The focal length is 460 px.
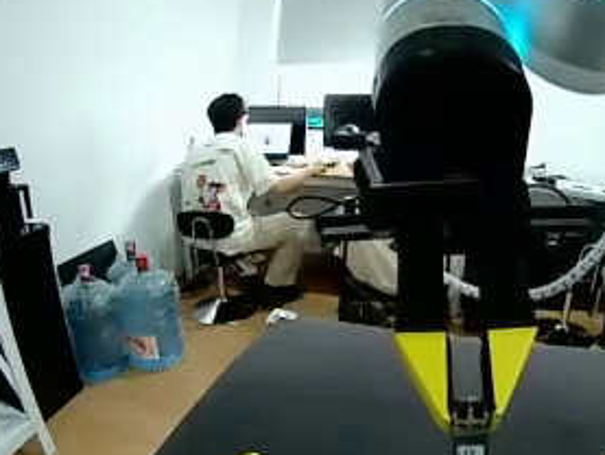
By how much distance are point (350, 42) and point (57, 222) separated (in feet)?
6.71

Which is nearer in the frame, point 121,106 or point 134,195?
point 121,106

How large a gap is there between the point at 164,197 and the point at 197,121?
1.841 ft

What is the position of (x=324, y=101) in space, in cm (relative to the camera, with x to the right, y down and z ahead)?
(11.0, -80.1, 287.5)

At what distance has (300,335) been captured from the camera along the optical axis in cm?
65.2

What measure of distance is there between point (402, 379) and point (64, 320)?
162.0cm

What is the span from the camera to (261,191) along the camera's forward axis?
2346 millimetres

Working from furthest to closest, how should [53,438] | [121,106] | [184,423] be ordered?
[121,106]
[53,438]
[184,423]

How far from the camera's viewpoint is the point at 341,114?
2.83 meters

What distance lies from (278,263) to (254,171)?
1.649ft

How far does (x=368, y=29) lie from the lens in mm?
2798

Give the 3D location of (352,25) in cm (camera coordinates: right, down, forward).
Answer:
(25.7, -133.8, 283.3)

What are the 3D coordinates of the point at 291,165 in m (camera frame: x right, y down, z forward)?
(-0.076, -0.380, 2.815)

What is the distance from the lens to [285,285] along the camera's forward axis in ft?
8.58

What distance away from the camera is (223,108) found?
7.679 ft

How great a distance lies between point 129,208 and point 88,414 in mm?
1214

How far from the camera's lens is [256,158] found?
234.8 centimetres

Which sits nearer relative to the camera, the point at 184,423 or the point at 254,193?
the point at 184,423

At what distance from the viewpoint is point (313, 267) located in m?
3.08

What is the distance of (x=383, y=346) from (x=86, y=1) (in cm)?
225.3

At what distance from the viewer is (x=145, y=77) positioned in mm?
2457

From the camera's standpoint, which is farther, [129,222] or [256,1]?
[256,1]

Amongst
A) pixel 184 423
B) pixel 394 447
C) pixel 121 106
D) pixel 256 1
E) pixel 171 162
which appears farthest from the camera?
pixel 256 1
